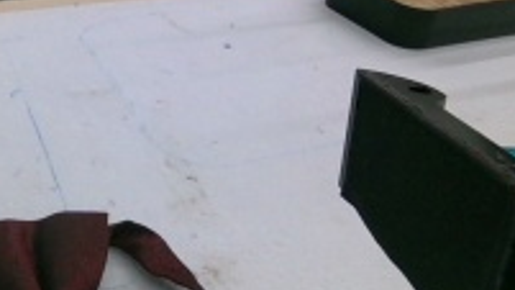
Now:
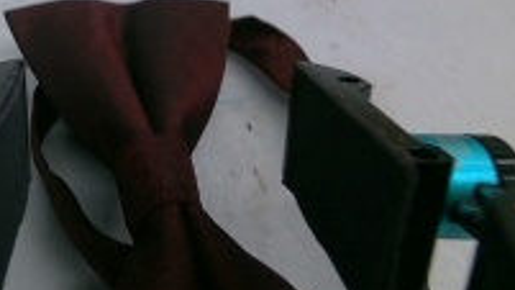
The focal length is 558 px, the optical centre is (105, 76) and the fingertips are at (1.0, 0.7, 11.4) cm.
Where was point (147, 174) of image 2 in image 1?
out of view
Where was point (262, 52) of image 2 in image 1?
[137, 247]
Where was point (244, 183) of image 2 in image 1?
out of view
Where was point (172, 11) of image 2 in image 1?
[67, 224]
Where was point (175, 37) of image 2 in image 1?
[68, 243]
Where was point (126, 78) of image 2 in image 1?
[33, 277]
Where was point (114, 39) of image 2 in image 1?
[26, 249]
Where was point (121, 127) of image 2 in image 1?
out of view
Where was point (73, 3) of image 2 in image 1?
out of view
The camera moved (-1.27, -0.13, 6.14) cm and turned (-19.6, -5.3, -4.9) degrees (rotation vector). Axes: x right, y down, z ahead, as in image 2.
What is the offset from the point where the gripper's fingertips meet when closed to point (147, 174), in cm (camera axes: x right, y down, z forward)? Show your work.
Same point in image 1: out of view, so can't triangulate
Depth by eye ≈ 9.5 cm
Right of the camera = (x - centre x) * depth / focal length = (147 - 105) * 9.5 / 558 = 0.7 cm
Down from the camera = (y - centre y) * depth / focal length = (174 - 76) * 9.5 / 558 = 1.7 cm
Offset = (right, down, depth) - fingertips = (0.7, 1.7, 9.5) - (1.0, 0.7, 11.4) = (-0.3, 1.0, -1.9) cm
If I closed now, would that point be between the fingertips? yes
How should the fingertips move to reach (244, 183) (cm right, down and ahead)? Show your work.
Same point in image 1: out of view, so can't triangulate
Depth by eye ≈ 13.8 cm
Right of the camera = (x - centre x) * depth / focal length = (244 - 105) * 13.8 / 558 = 3.4 cm
Down from the camera = (y - centre y) * depth / focal length = (183 - 76) * 13.8 / 558 = 2.6 cm
Offset = (right, down, depth) - fingertips = (3.4, 2.6, 13.8) - (1.0, 0.7, 11.4) = (2.4, 1.9, 2.4) cm
If I closed now, would that point be between the fingertips? no
